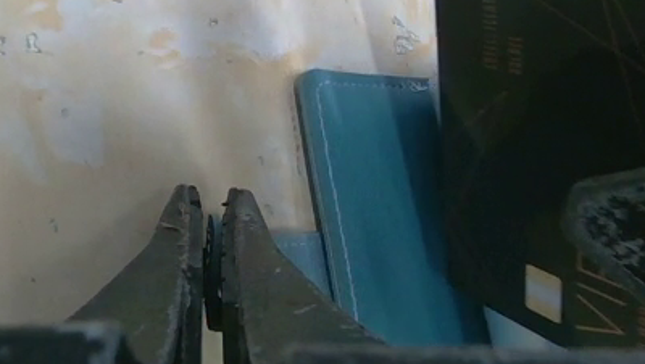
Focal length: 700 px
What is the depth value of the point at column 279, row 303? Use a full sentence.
Measured from the camera, the point at column 279, row 303 is 8.7 centimetres away.

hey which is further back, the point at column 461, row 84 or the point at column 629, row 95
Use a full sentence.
Measured from the camera, the farther of the point at column 461, row 84 and the point at column 629, row 95 is the point at column 461, row 84.

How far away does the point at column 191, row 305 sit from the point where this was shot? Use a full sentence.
The depth of the point at column 191, row 305 is 8.5 centimetres.

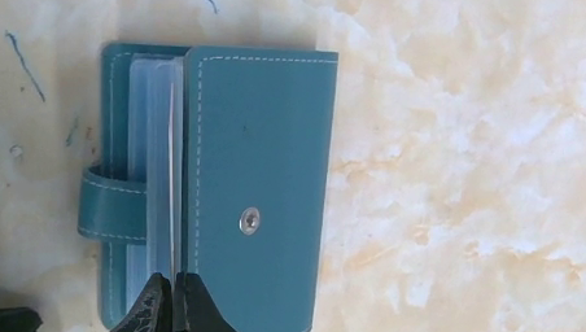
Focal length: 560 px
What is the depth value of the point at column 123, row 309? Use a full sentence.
Measured from the camera, the point at column 123, row 309 is 19.5 centimetres away.

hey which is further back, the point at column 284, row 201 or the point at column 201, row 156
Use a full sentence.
Measured from the camera, the farther of the point at column 284, row 201 and the point at column 201, row 156 is the point at column 284, row 201.

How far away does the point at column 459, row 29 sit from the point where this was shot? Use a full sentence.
The depth of the point at column 459, row 29 is 23.9 centimetres.

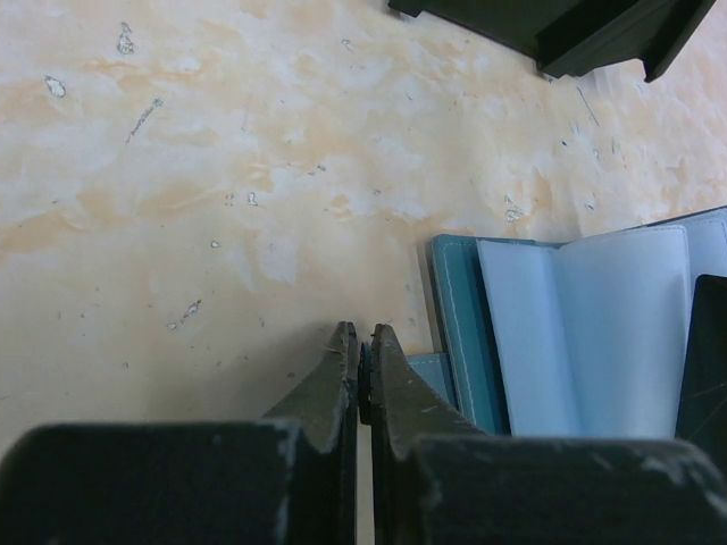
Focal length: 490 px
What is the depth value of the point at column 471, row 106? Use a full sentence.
Measured from the camera, the point at column 471, row 106 is 21.3 centimetres away.

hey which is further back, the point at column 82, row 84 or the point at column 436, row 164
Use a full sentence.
Measured from the camera, the farther of the point at column 82, row 84 and the point at column 436, row 164 is the point at column 436, row 164.

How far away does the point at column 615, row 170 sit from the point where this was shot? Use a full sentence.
The depth of the point at column 615, row 170 is 26.2 centimetres.

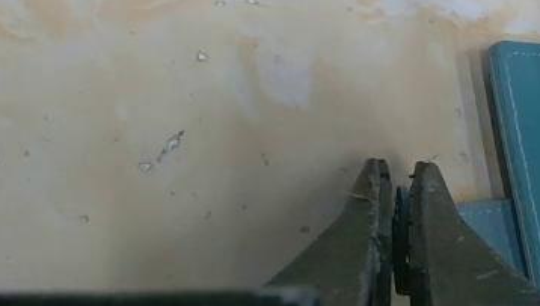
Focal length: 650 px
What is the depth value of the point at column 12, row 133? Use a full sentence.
Measured from the camera, the point at column 12, row 133 is 13.1 centimetres away.

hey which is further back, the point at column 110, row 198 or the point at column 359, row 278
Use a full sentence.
Measured from the camera, the farther of the point at column 110, row 198 and the point at column 359, row 278 is the point at column 110, row 198.

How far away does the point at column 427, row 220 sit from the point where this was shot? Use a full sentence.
The depth of the point at column 427, row 220 is 10.3 centimetres.

